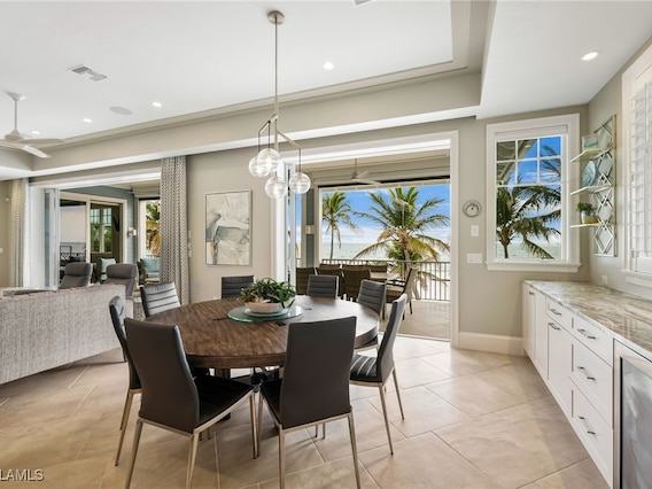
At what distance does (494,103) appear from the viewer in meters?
3.46

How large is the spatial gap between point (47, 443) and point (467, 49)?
4.47 metres

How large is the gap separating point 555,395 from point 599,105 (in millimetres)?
2659

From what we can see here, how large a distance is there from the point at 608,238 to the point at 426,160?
4557 mm

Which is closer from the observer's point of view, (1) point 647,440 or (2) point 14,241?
(1) point 647,440

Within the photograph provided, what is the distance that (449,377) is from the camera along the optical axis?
10.4 feet

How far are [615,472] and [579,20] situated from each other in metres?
2.55

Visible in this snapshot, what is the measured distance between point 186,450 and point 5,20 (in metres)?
3.59

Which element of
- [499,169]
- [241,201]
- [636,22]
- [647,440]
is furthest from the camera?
[241,201]

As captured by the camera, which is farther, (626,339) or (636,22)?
(636,22)

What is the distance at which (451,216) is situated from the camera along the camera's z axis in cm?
404

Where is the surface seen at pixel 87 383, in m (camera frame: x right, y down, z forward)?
(-2.16, 1.27, 3.12)

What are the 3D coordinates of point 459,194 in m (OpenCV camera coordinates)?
(1.58, -0.59, 3.96)

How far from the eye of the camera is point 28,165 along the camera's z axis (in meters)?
6.85

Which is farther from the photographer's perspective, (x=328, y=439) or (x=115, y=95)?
(x=115, y=95)

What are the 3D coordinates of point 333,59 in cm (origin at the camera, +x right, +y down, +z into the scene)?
(8, -181, 331)

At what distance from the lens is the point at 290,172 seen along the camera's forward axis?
5.38 meters

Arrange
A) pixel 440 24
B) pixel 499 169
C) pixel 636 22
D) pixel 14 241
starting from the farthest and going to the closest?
1. pixel 14 241
2. pixel 499 169
3. pixel 440 24
4. pixel 636 22

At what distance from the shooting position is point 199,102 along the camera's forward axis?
4398mm

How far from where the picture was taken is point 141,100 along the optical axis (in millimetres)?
4344

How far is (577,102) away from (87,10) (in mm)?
4478

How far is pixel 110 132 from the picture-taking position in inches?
222

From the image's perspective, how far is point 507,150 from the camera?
3822mm
